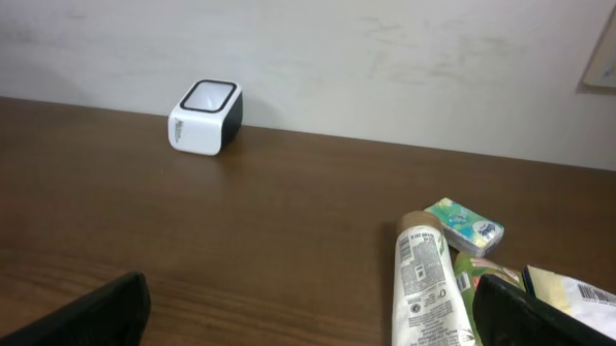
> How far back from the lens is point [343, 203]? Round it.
Point [343, 203] sits about 44 cm away.
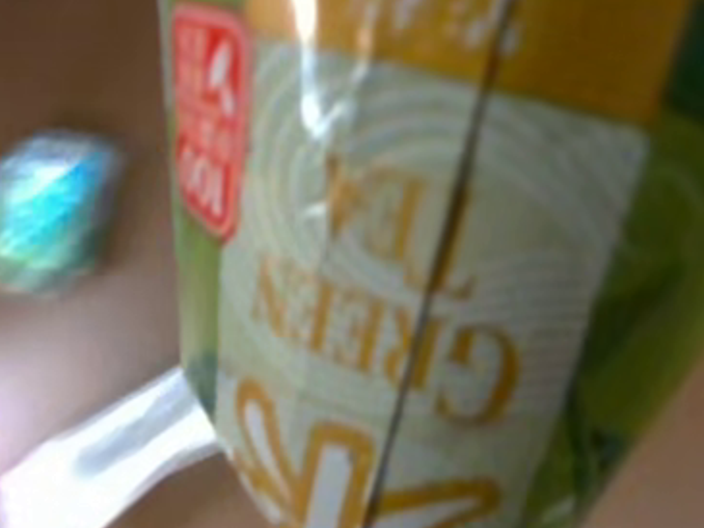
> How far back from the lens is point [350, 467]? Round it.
Point [350, 467] sits about 7 cm away.
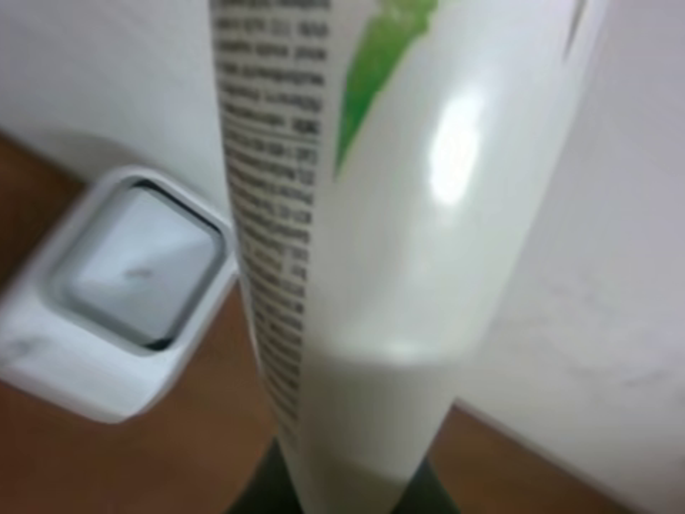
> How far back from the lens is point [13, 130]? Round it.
Point [13, 130] sits about 32 cm away.
